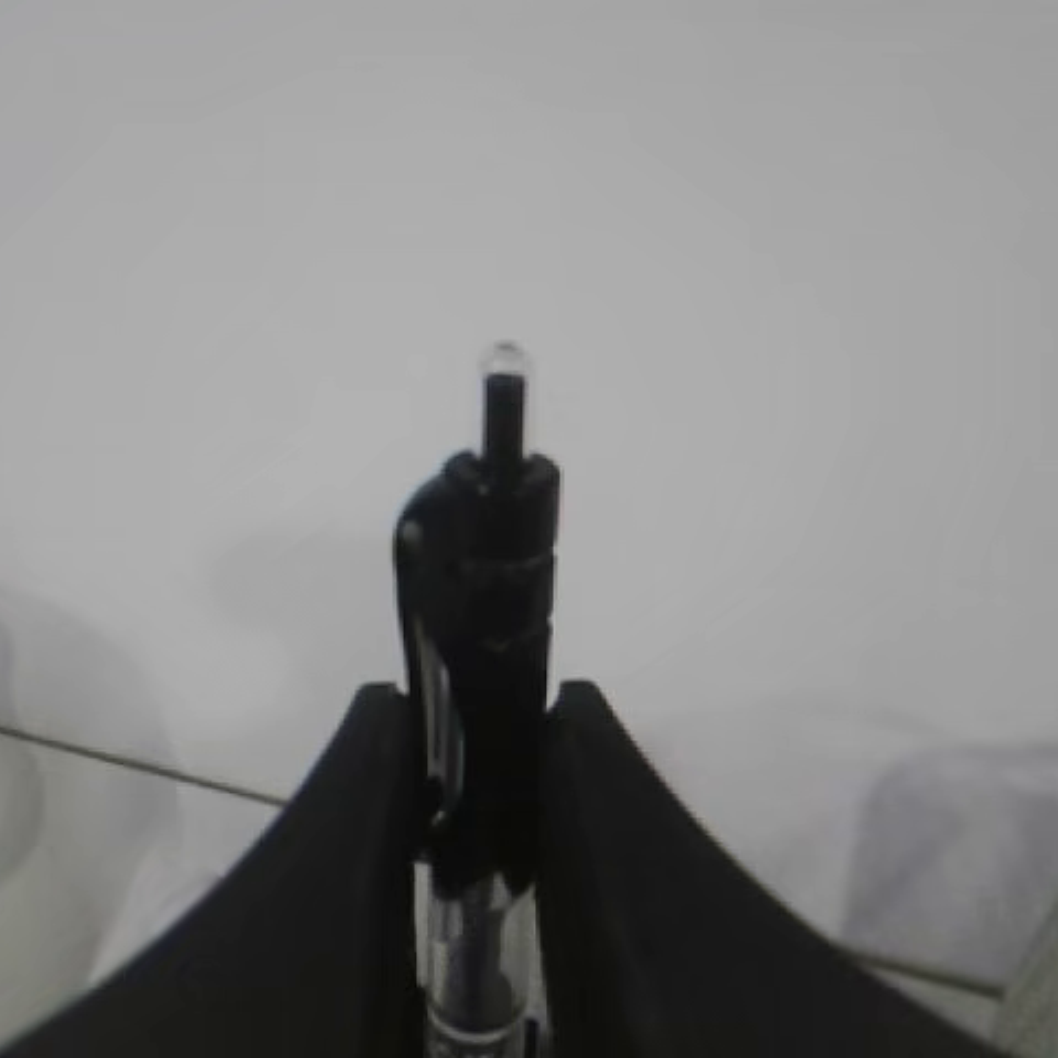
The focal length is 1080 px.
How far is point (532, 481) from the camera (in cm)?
10.6
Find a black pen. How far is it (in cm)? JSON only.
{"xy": [490, 549], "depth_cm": 10.5}
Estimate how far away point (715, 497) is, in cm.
41.8
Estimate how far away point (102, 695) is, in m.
0.370
